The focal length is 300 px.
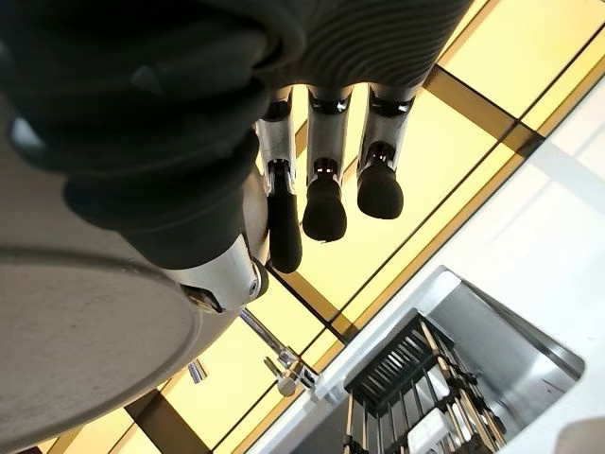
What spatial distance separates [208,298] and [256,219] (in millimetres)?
43

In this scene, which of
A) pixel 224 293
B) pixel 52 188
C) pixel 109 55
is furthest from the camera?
pixel 224 293

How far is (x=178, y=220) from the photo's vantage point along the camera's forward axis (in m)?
0.063

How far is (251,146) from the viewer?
68mm

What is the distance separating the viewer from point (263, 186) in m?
0.138

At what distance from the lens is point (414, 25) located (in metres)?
0.073

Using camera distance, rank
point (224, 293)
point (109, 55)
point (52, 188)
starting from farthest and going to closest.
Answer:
point (224, 293), point (52, 188), point (109, 55)

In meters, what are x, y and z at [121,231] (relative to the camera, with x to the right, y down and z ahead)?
(-0.035, -0.002, 0.062)

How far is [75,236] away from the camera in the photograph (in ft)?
0.261

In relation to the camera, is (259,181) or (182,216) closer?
(182,216)

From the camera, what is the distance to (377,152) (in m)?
0.135

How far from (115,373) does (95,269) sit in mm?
86

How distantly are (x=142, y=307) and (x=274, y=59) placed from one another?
0.098 m

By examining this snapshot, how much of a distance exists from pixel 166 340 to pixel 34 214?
0.091m

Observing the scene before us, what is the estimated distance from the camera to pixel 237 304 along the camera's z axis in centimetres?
10.8

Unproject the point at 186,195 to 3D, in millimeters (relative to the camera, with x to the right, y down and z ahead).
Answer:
(-21, -9, 61)

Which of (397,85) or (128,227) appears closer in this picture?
(128,227)

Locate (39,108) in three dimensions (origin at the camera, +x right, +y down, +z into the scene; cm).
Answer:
(-3.8, -2.0, 4.6)

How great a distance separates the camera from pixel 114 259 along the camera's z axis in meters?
0.091

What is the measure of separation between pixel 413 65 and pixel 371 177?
0.051 metres

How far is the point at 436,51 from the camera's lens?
0.085 m

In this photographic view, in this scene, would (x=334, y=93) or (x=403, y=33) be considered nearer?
(x=403, y=33)

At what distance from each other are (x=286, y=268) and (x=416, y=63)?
0.297 ft
